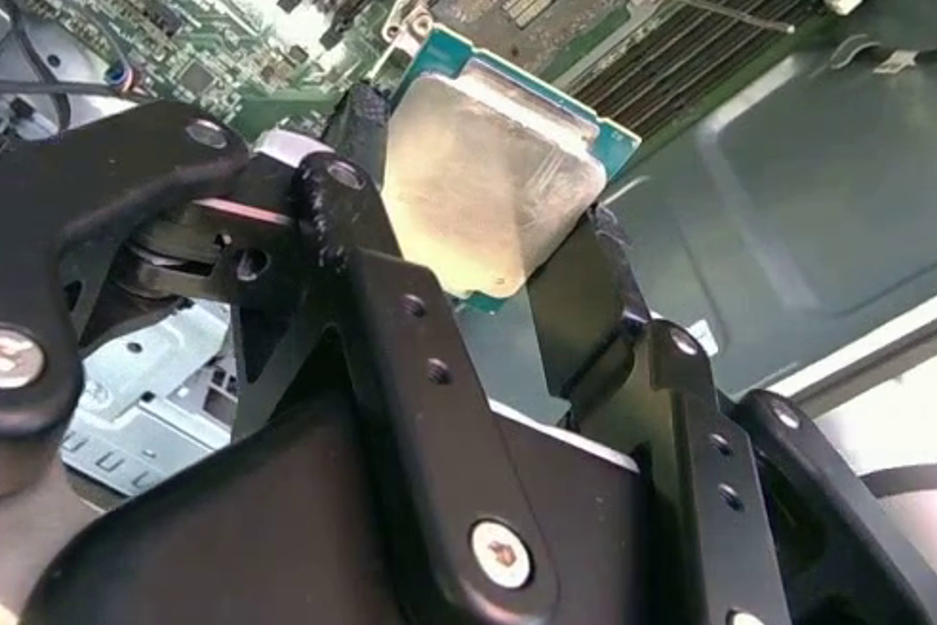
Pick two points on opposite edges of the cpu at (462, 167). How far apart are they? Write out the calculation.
Real span ≈ 4.1 cm
Endpoints: (388, 124), (569, 229)
Apparent span = √((569 - 388)² + (229 - 124)²) = 209 px
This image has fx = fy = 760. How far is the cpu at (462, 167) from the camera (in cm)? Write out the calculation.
Distance from the camera = focal length × real span / apparent span = 760 × 4.1 / 209 = 14.9 cm
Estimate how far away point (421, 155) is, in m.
0.14
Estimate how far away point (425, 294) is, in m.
0.09
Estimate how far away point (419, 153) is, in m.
0.14
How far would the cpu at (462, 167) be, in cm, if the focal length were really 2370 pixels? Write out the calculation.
Distance from the camera = focal length × real span / apparent span = 2370 × 4.1 / 209 = 46.5 cm
